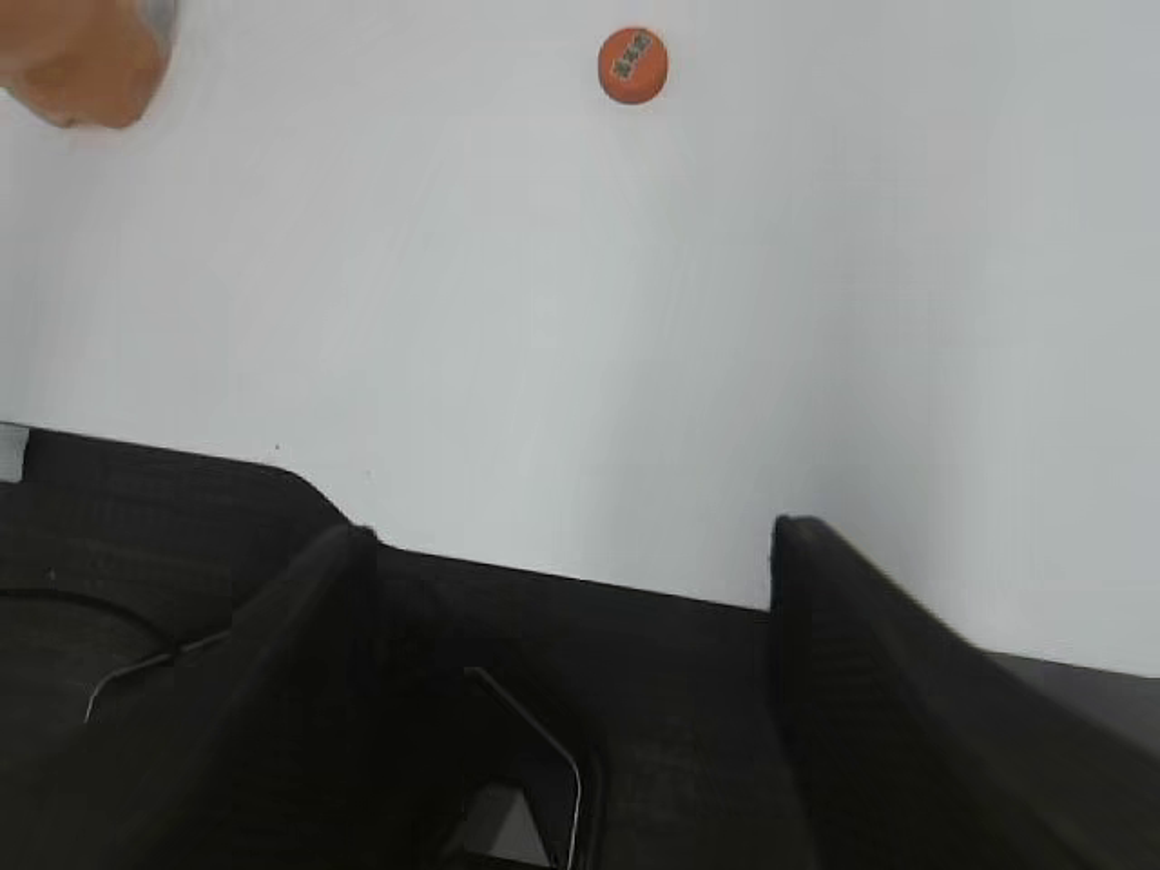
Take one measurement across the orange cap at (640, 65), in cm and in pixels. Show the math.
Actual size ≈ 2.9 cm
Endpoints: (599, 65), (667, 65)
Size in pixels = 667 - 599 = 68 px
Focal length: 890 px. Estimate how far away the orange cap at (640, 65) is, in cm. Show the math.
Depth = focal length × actual size / size in pixels = 890 × 2.9 / 68 = 38.0 cm
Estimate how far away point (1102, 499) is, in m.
0.337
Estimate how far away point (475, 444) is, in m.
0.358
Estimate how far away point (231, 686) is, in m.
0.080
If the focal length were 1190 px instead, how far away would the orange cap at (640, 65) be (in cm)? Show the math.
Depth = focal length × actual size / size in pixels = 1190 × 2.9 / 68 = 50.8 cm
